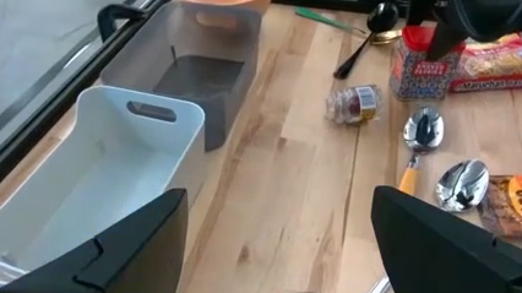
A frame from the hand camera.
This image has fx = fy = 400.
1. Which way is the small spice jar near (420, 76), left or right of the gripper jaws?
right
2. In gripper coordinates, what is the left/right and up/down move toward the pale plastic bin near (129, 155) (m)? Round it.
left 0.14 metres; down 0.12 metres
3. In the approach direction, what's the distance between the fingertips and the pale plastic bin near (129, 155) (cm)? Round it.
31 centimetres
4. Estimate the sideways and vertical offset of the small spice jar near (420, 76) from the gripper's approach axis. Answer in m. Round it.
right 0.20 metres; down 0.04 metres
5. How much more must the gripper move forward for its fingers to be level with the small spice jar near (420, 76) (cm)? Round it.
37 centimetres
